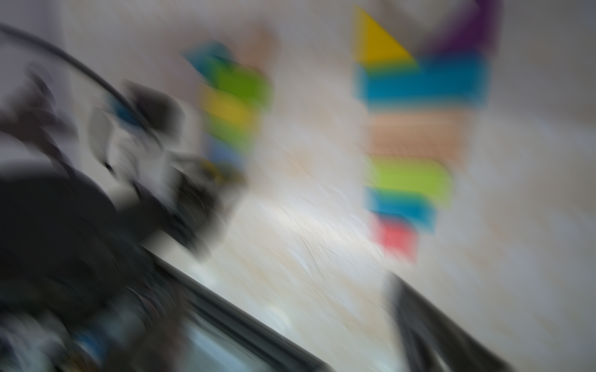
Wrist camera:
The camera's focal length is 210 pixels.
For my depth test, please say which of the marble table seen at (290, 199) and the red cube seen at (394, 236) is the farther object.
the marble table
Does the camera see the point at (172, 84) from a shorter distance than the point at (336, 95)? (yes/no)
no
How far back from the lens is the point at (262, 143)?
around 27.3 centimetres
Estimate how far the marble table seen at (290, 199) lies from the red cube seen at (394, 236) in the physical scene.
around 12.5 centimetres
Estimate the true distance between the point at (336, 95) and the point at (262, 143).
around 10.7 centimetres
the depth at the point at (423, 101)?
around 17.9 centimetres
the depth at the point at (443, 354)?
around 6.4 centimetres
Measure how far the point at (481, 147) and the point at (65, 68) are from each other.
around 73.7 centimetres
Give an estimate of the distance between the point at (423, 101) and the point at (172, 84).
around 33.9 centimetres
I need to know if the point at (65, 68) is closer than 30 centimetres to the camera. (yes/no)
no
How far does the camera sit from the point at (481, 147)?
around 17.9 centimetres
